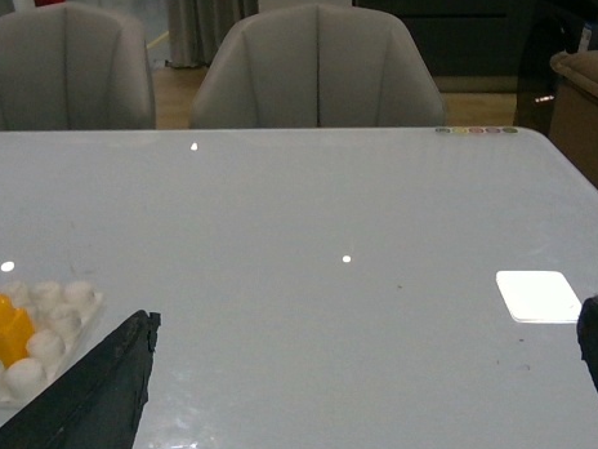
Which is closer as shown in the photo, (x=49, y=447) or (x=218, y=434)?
(x=49, y=447)

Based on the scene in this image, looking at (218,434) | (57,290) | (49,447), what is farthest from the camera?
(57,290)

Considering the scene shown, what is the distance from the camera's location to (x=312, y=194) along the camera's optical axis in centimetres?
69.5

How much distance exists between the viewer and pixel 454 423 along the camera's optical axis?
1.272 feet

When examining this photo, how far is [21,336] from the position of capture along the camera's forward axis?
0.419 metres

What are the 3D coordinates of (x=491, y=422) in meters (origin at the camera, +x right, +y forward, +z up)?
(0.144, 0.388, -0.148)

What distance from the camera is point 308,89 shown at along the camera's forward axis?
982 millimetres

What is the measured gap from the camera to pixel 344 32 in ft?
3.162

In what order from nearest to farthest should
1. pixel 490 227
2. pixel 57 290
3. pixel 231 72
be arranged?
pixel 57 290 < pixel 490 227 < pixel 231 72

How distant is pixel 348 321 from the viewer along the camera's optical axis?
0.482 metres

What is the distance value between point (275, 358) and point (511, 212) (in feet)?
1.228

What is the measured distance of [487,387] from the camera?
414 mm

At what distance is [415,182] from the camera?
2.359 ft

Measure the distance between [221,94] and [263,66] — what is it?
0.107m

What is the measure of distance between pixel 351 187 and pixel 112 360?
2.086 ft

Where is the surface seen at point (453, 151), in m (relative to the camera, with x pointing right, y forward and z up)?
(0.243, 0.803, 0.115)

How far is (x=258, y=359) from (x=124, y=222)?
0.294m

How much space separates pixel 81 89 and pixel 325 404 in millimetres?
862

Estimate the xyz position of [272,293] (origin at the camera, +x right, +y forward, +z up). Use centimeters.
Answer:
(-2.7, 52.1, -6.9)

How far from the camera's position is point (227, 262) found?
0.566 m

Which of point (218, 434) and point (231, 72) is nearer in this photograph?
point (218, 434)

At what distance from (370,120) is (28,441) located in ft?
3.178

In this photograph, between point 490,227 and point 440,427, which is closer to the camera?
point 440,427
